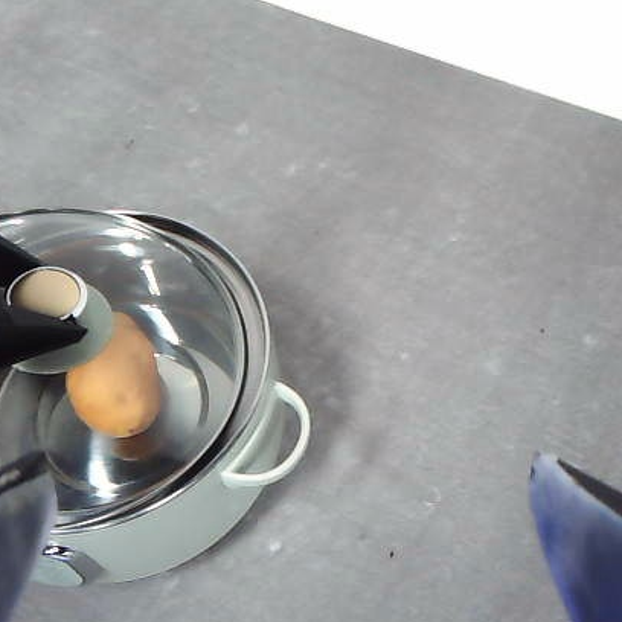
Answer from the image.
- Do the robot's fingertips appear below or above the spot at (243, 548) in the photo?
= above
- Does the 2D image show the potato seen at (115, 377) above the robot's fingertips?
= yes
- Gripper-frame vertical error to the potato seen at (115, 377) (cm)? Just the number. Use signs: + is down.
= 12.3
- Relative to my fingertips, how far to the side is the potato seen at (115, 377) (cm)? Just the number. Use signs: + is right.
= -12.1
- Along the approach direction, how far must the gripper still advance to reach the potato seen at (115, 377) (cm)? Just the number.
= 31.1
